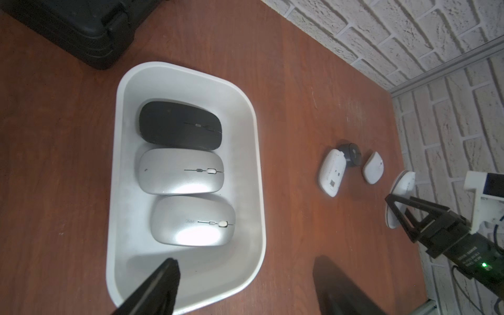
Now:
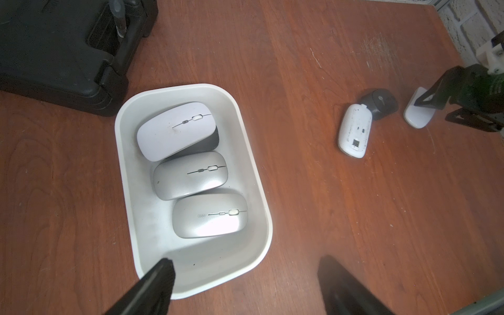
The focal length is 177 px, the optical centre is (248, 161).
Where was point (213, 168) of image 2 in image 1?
[212, 171]
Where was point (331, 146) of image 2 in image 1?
[312, 180]
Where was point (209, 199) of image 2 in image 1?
[200, 204]
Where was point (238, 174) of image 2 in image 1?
[232, 183]
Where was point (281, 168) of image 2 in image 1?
[269, 188]
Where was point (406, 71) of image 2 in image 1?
[369, 135]
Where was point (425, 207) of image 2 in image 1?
[364, 249]
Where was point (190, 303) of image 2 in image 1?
out of view
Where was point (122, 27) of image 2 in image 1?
out of view
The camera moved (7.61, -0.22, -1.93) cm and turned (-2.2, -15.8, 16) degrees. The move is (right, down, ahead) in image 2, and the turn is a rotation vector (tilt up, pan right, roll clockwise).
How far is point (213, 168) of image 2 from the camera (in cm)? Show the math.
In image 1: (212, 171)
Lens distortion: small
Without the rotation = (212, 171) rotated by (2.2, 15.8, -16) degrees = (264, 167)
Parallax in x = 264 - 213 = 51 px
Pixels from centre = 264 - 248 = 16 px
Depth = (focal length × move right - pixels from centre × move ahead) / parallax = (177 × 7.61 - 16 × (-1.93)) / 51 = (1346.97 - (-30.88)) / 51 = 1377.85 / 51 = 27.0 cm
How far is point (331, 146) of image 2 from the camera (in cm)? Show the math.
In image 1: (312, 180)
Lens distortion: small
Without the rotation = (312, 180) rotated by (2.2, 15.8, -16) degrees = (377, 147)
Parallax in x = 377 - 331 = 46 px
Pixels from centre = 377 - 248 = 129 px
Depth = (focal length × move right - pixels from centre × move ahead) / parallax = (177 × 7.61 - 129 × (-1.93)) / 46 = (1346.97 - (-248.97)) / 46 = 1595.94 / 46 = 34.7 cm
